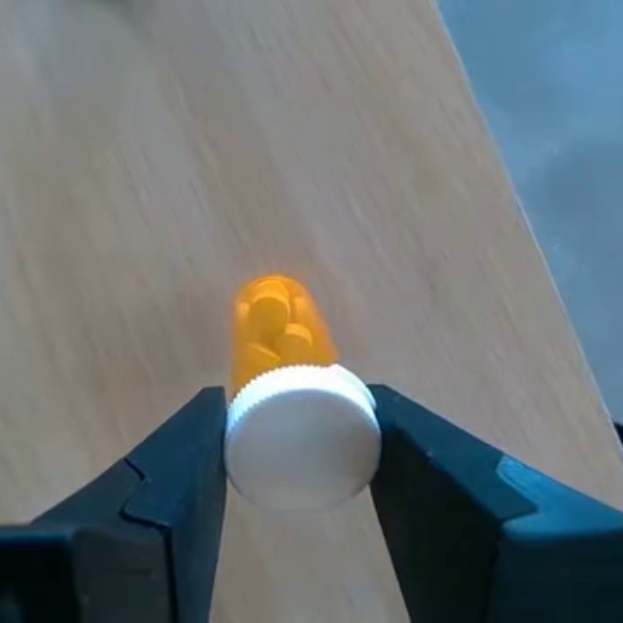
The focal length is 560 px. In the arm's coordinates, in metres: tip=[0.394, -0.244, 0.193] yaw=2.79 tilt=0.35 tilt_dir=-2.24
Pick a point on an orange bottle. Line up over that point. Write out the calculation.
Orange bottle: at (274, 329)
Going straight down, the gripper lands at: (303, 408)
Error right in the picture ≈ -0.004 m
Error up in the picture ≈ 0.016 m
Picture right, in the arm's axes = (cos(yaw), sin(yaw)) = (cos(2.79), sin(2.79)) = (-0.939, 0.344)
Picture up, in the arm's axes = (-sin(yaw), cos(yaw)) = (-0.344, -0.939)
Move = error right × picture right + error up × picture up = -0.004 × (-0.939, 0.344) + 0.016 × (-0.344, -0.939) = (-0.002, -0.016) m
New position = tip + move = (0.394, -0.244) + (-0.002, -0.016) = (0.392, -0.260) m
Distance to move = √((-0.002)² + (-0.016)²) = 0.016 m
Lined up to begin with (within 0.02 m)? 0.016 < 0.02, so yes
